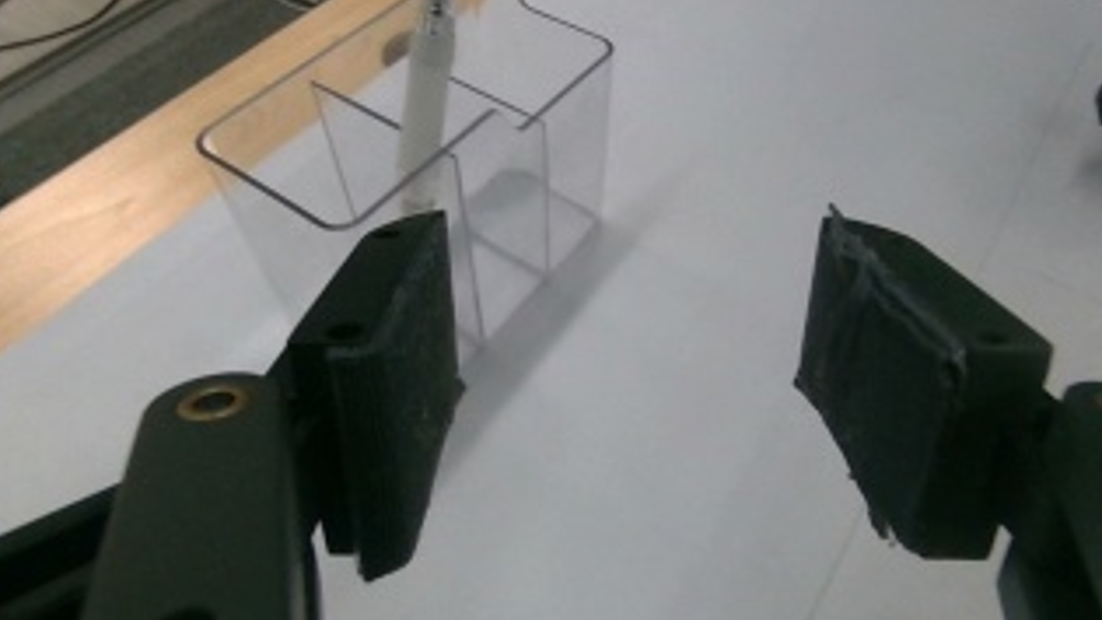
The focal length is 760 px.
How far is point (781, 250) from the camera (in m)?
0.322
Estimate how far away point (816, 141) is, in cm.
36.3
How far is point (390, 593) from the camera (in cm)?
24.0
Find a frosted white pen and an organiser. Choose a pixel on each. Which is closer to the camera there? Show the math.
Frosted white pen: at (435, 36), depth ≈ 18.7 cm
Organiser: at (299, 148), depth ≈ 23.7 cm
Depths: 18.7 < 23.7
Closer: frosted white pen
